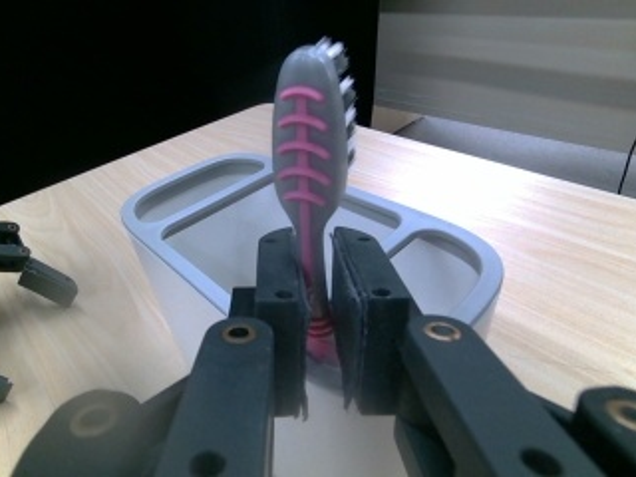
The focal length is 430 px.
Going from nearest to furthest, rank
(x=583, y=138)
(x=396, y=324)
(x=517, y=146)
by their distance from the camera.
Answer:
(x=396, y=324), (x=583, y=138), (x=517, y=146)

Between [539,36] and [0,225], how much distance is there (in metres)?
1.45

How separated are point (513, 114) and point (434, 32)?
382 mm

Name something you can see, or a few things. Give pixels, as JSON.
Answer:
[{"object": "pale grey holder", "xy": [183, 199]}]

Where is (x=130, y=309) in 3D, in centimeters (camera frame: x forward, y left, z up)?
(29.5, 13.3, -5.0)

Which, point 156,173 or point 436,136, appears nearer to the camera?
point 156,173

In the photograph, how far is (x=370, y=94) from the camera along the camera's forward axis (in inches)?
54.18

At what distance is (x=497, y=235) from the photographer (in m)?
0.34

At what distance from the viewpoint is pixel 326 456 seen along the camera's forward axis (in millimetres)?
128

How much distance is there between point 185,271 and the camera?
146mm

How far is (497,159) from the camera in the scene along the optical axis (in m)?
1.80

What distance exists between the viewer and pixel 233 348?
6.4 centimetres

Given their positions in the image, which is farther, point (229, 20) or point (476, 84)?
point (476, 84)

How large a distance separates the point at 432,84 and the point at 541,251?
1416mm

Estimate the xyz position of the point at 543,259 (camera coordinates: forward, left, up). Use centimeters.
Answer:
(30.9, -15.2, -1.4)

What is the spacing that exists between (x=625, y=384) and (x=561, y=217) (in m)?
0.15

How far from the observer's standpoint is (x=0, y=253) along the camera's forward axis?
0.884ft

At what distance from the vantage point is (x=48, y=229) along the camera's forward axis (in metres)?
0.39
